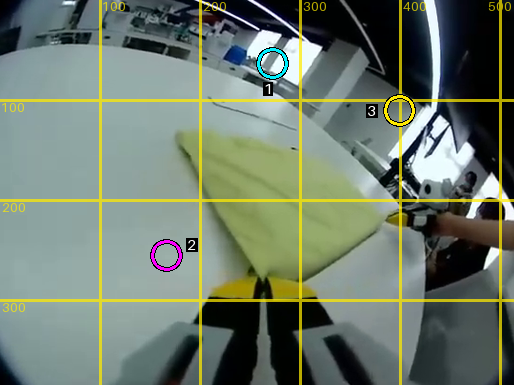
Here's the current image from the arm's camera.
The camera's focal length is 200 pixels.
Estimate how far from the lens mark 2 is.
0.12 m
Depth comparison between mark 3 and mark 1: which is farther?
Mark 1
